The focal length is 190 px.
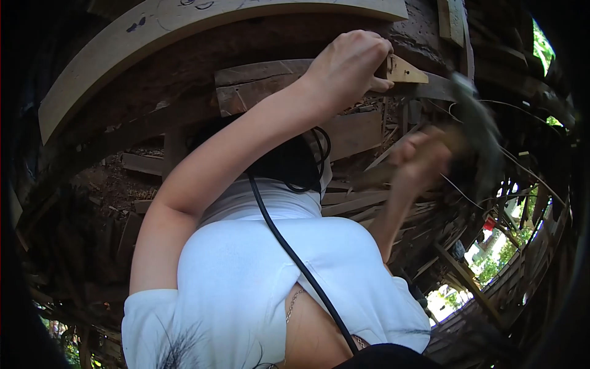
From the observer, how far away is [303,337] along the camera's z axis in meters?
0.118

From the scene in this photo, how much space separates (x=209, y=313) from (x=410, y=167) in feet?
0.796

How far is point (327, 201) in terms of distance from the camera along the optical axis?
1.289 m

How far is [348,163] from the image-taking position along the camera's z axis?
1160 millimetres

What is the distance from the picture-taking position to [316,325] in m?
0.130

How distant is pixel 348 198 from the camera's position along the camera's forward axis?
1284mm

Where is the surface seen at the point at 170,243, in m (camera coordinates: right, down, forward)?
(-0.133, 0.058, 0.157)

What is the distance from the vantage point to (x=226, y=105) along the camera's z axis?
0.536 feet

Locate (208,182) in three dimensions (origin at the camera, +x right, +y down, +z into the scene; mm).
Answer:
(-86, -5, 167)

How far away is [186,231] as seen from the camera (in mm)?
171

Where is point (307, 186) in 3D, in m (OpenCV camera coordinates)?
(0.016, -0.002, 0.331)

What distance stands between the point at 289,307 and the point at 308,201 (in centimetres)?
20.1

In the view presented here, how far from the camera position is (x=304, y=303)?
0.145m

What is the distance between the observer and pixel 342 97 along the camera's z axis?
0.153m
